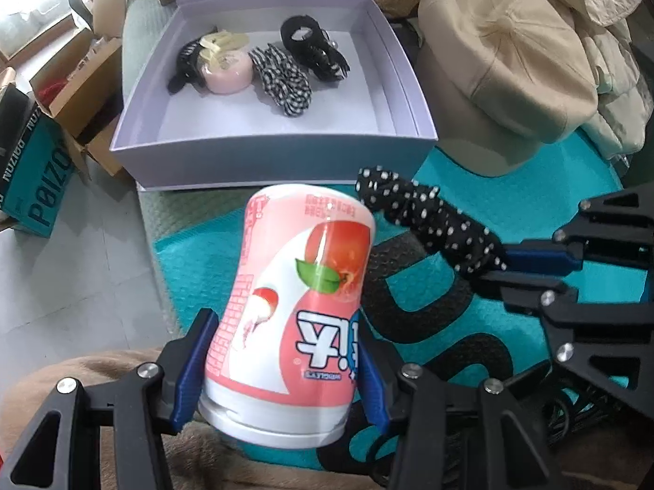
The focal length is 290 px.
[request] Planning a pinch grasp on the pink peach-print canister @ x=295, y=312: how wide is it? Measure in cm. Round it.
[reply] Close to 4 centimetres.
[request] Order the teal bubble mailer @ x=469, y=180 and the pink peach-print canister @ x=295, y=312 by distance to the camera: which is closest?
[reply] Looks like the pink peach-print canister.
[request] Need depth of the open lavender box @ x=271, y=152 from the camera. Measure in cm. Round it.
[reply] Maybe 18 centimetres.
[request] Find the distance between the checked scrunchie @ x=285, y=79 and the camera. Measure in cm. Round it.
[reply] Somewhere near 22 centimetres.
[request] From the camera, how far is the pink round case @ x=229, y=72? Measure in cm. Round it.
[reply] Around 23 centimetres.
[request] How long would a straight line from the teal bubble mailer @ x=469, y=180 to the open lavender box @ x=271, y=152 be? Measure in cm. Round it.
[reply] That's roughly 17 centimetres.
